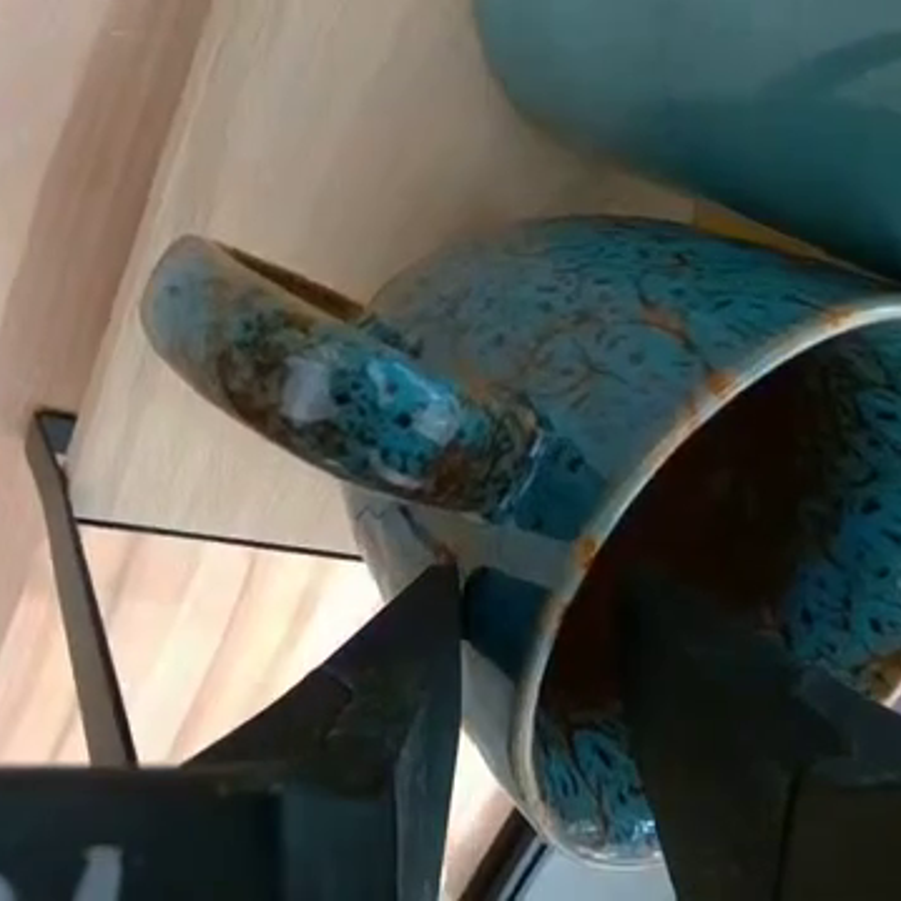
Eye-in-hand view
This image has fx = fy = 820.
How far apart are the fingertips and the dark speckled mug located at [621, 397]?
2.8cm.

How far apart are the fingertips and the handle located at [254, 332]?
5.1cm.

